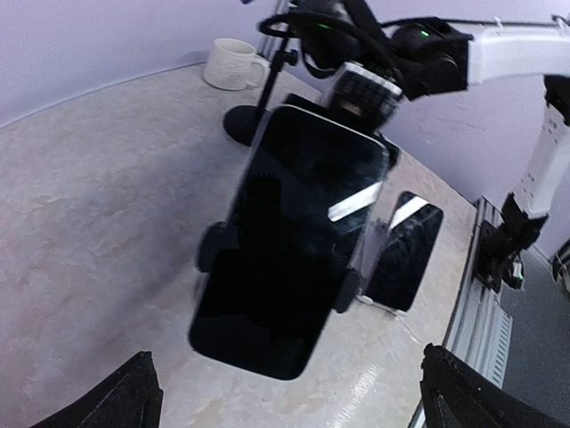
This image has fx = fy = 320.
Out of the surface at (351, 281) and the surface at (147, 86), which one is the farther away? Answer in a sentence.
Out of the surface at (351, 281) and the surface at (147, 86), the one further from the camera is the surface at (147, 86).
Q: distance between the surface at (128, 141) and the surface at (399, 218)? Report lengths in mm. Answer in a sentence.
The distance of the surface at (128, 141) from the surface at (399, 218) is about 398 mm.
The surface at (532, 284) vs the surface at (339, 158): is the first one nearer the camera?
No.
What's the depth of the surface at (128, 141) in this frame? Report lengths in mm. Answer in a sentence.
The surface at (128, 141) has a depth from the camera of 426 mm.
